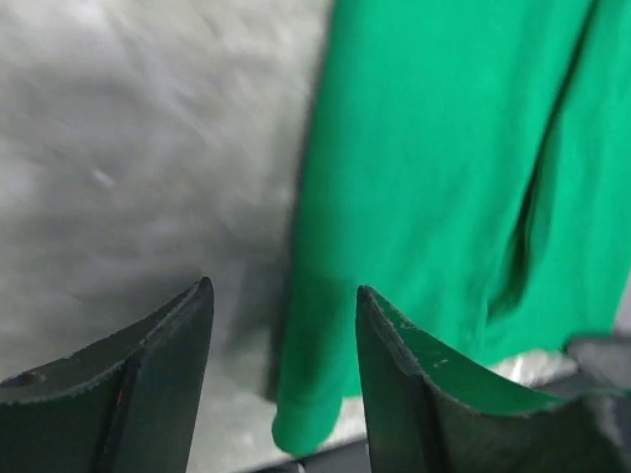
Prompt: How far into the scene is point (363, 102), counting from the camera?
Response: 14.9 cm

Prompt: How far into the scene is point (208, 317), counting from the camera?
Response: 14.1 cm

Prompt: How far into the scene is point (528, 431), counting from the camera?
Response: 4.3 cm

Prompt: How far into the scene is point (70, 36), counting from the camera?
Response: 10.7 cm

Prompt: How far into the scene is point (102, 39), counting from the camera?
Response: 11.1 cm

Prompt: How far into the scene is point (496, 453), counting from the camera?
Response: 4.8 cm

